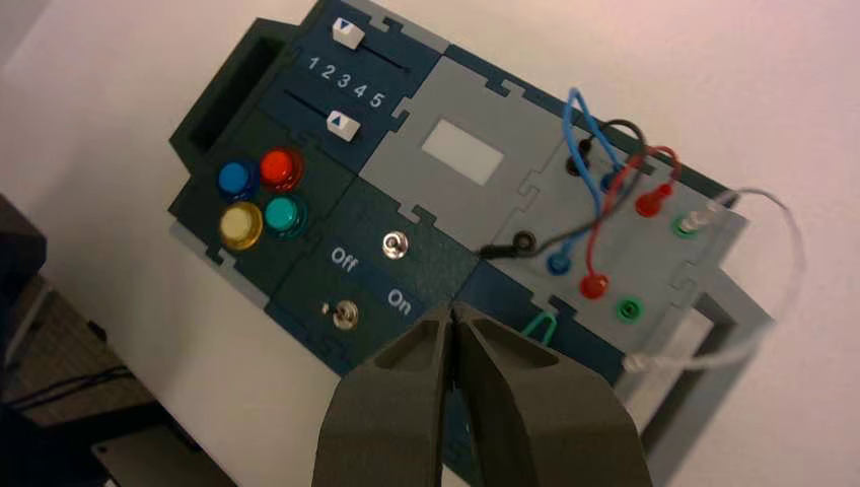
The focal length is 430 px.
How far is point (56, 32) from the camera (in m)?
0.49
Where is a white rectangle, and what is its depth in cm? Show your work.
Position in the image: (461, 152)
Endpoints: (430, 133), (494, 171)
Span in pixels = √((494 − 430)² + (171 − 133)²) = 74 px
Actual span ≈ 4.9 cm
Depth = focal length × actual span / span in pixels = 430 × 4.9 / 74 = 28.5 cm
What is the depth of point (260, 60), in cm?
33.0
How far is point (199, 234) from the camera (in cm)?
30.0
